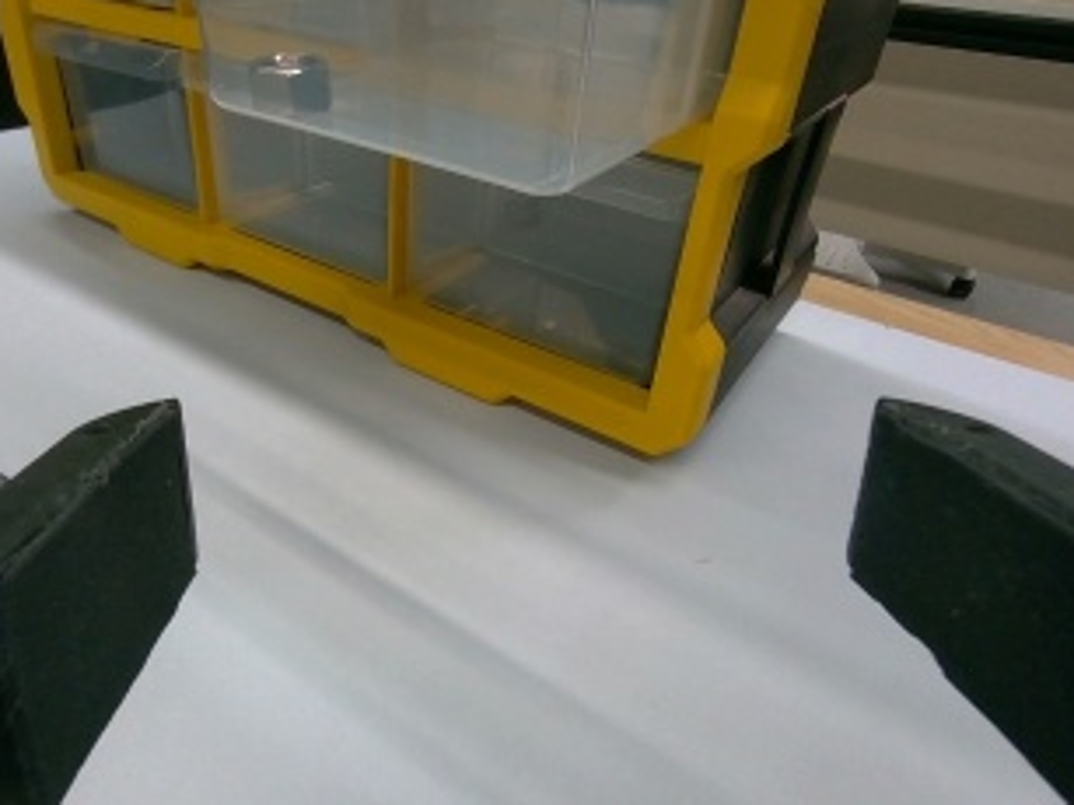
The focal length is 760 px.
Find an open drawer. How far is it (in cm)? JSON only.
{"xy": [470, 85], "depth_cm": 16.5}
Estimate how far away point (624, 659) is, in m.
0.20
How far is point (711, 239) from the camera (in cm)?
22.6
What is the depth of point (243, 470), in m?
0.26
